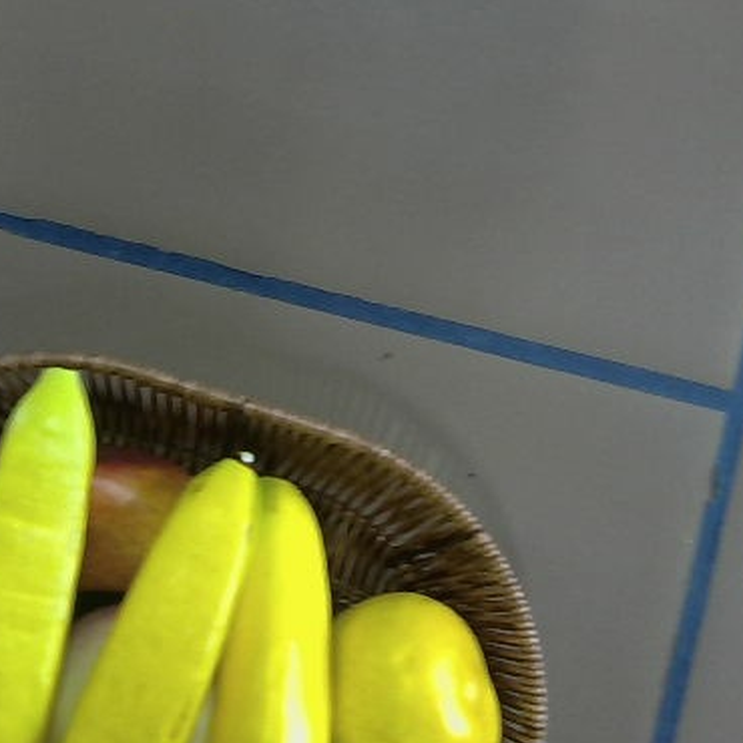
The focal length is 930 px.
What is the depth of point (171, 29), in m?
0.422
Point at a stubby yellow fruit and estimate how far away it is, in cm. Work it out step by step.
Position in the image: (414, 699)
Opposite edges: (334, 686), (492, 686)
Size in the image = 492 - 334 = 158 px
Physical size ≈ 6.3 cm
Depth = focal length × physical size / size in the image = 930 × 6.3 / 158 = 37.1 cm
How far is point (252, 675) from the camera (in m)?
0.328
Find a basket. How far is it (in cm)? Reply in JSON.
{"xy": [396, 531], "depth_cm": 39.8}
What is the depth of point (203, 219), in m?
0.419
